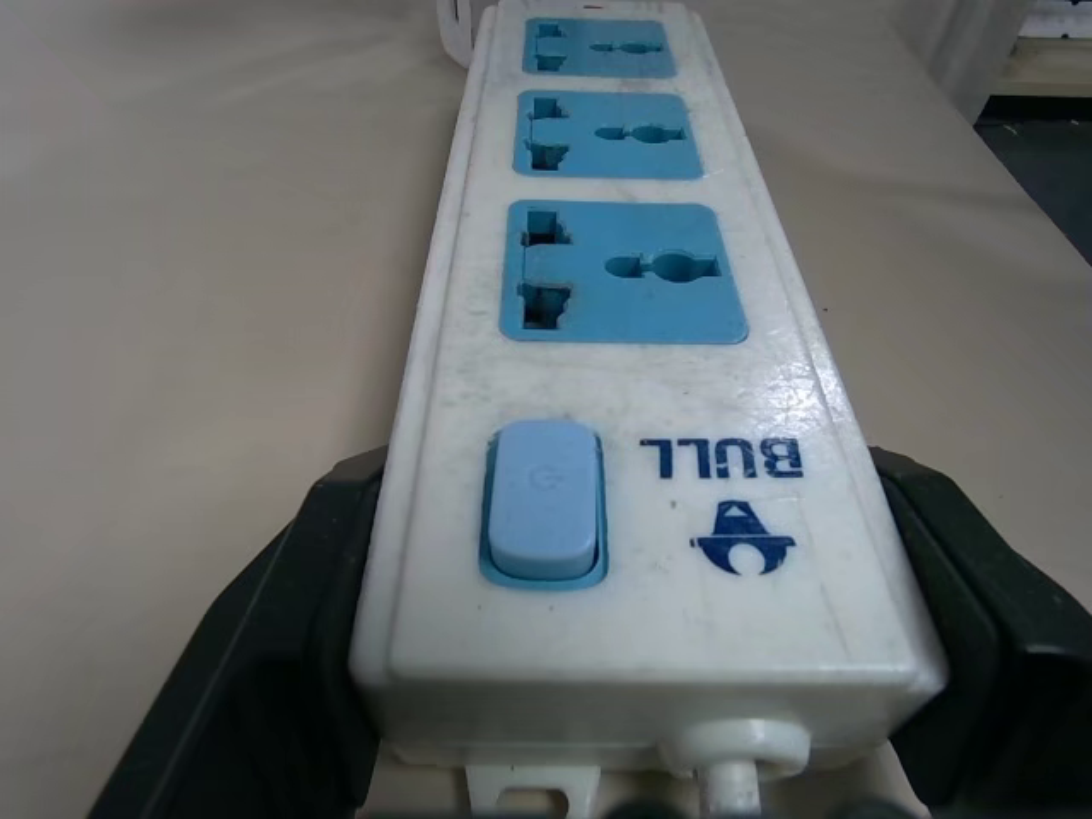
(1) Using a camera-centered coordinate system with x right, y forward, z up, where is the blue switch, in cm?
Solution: 0.0, 6.6, -1.1
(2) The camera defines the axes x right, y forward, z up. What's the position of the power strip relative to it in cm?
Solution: 0.9, 6.7, -1.5
